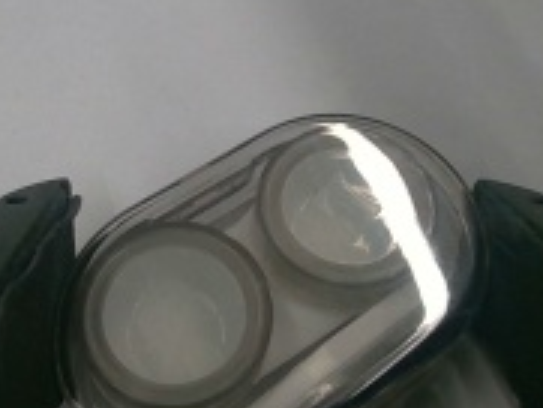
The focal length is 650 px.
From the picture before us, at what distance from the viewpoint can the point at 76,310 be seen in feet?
0.254

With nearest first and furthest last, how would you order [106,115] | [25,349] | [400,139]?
[25,349], [400,139], [106,115]

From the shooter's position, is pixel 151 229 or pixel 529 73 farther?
pixel 529 73

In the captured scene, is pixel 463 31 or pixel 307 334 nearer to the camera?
pixel 307 334

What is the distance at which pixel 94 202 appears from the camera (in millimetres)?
112

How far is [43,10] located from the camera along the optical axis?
130 mm

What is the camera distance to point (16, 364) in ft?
0.217

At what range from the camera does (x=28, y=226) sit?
75 mm

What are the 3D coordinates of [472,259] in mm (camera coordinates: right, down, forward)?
(24, 7, 83)

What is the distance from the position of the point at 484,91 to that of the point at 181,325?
82 millimetres

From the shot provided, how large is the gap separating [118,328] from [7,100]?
0.065 metres

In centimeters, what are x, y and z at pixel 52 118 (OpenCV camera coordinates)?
(-4.1, -1.6, 11.9)

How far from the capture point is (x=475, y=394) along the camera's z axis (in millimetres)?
103

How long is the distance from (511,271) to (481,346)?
2.8 cm

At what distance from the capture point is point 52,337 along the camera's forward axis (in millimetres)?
76

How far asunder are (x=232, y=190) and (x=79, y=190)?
0.040m

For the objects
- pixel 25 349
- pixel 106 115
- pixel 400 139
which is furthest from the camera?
pixel 106 115

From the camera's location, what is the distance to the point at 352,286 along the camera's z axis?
0.079 meters

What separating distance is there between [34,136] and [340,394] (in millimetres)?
75

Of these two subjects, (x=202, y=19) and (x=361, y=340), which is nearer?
(x=361, y=340)

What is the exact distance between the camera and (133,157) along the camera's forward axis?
0.382 feet

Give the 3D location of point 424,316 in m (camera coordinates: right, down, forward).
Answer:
(0.017, 0.013, 0.078)
